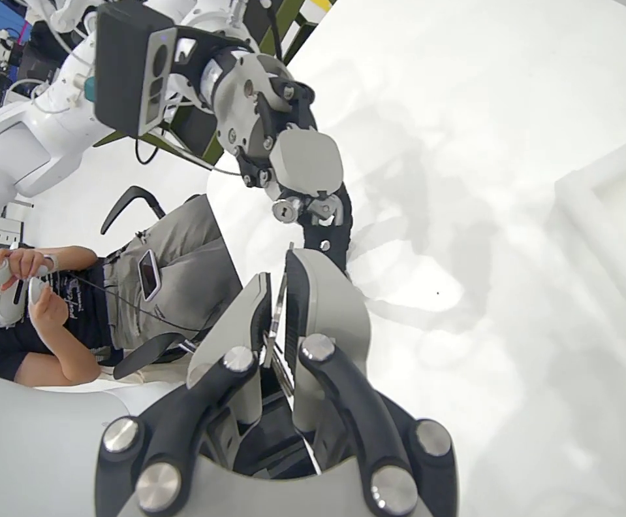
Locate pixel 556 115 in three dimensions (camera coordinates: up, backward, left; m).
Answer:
(0.148, -0.331, -0.252)

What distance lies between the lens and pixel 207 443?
2.66 inches

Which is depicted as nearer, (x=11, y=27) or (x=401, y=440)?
(x=401, y=440)

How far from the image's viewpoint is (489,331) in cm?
33.1

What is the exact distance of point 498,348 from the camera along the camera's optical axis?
0.32m

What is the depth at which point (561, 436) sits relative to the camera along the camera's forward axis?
0.909ft

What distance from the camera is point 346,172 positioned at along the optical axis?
0.48 metres

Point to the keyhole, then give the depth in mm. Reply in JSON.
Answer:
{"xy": [284, 211], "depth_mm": 214}

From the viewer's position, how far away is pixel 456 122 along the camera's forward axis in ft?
1.29

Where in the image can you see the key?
(274,322)

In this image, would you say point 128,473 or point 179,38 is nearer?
point 128,473

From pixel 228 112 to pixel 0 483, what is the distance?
0.40 metres

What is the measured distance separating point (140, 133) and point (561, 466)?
0.44 m

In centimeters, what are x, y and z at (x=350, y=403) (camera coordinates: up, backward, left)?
(-3.5, -7.3, -0.8)

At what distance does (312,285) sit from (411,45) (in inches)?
18.98

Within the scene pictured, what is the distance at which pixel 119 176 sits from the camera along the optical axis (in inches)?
100.58

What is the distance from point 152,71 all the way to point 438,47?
39.7 centimetres

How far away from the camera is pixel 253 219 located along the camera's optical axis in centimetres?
58.7

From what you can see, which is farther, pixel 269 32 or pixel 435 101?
pixel 269 32
